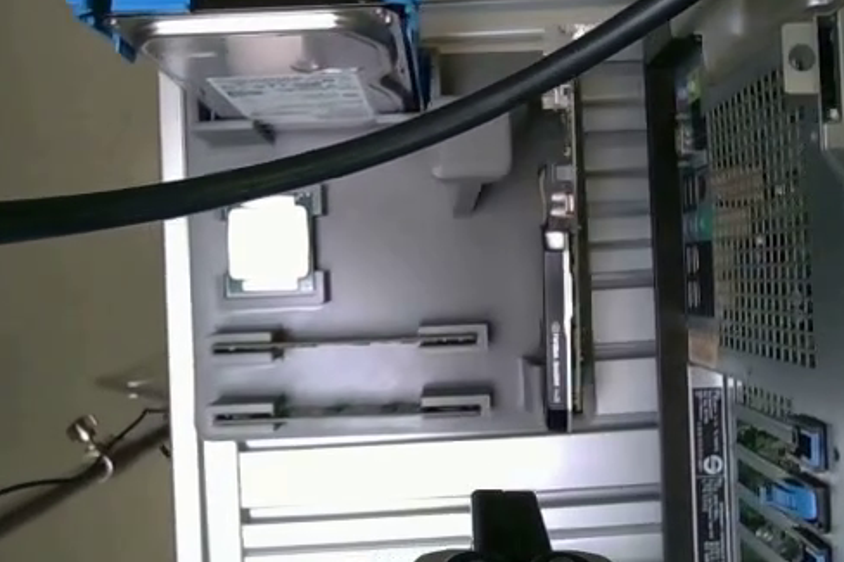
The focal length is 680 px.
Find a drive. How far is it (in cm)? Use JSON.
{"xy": [272, 25], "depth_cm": 23.2}
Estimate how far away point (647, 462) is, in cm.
37.5
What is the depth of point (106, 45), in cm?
126.0
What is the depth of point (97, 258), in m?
1.230
